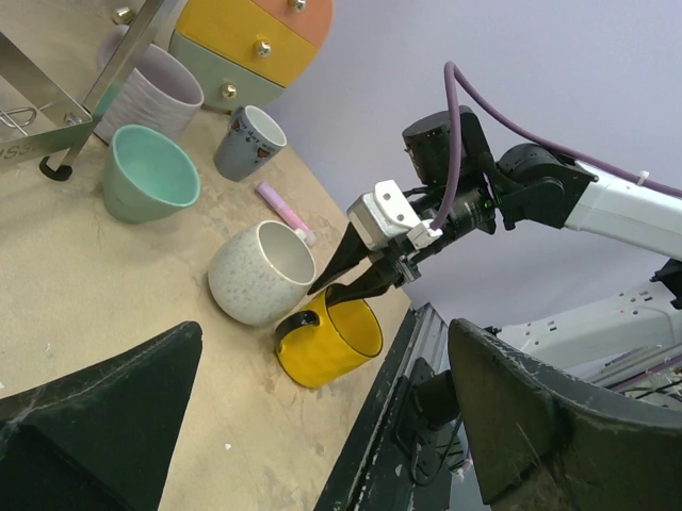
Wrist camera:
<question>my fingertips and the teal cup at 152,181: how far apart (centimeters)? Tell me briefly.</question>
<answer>The teal cup at 152,181 sits 34.7 centimeters from the gripper's fingertips.</answer>
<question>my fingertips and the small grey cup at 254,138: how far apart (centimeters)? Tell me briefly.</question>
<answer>The small grey cup at 254,138 sits 42.3 centimeters from the gripper's fingertips.</answer>
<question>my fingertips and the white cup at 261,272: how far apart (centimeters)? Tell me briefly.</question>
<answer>The white cup at 261,272 sits 23.9 centimeters from the gripper's fingertips.</answer>
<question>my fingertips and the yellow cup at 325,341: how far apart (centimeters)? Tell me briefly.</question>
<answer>The yellow cup at 325,341 sits 25.5 centimeters from the gripper's fingertips.</answer>
